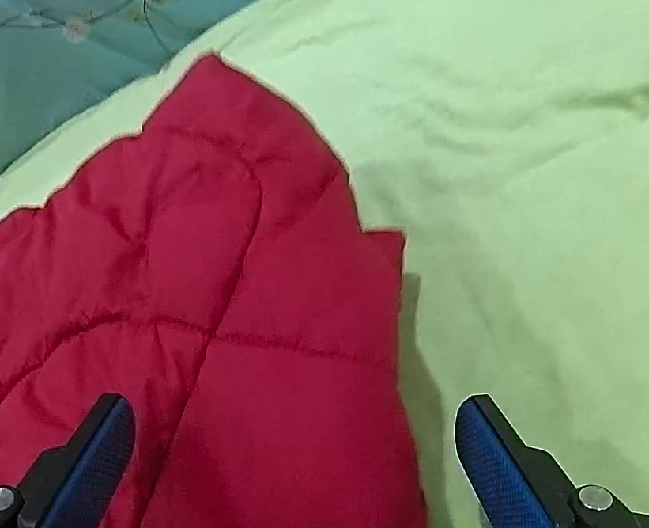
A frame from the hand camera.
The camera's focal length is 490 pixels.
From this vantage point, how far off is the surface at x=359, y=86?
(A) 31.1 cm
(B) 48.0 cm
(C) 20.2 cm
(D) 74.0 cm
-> A
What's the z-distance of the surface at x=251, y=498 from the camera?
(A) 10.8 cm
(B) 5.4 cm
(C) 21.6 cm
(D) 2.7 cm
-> A
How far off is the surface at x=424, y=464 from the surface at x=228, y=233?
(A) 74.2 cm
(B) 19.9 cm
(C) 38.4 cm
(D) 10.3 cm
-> D
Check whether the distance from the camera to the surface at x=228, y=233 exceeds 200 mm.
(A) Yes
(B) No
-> B
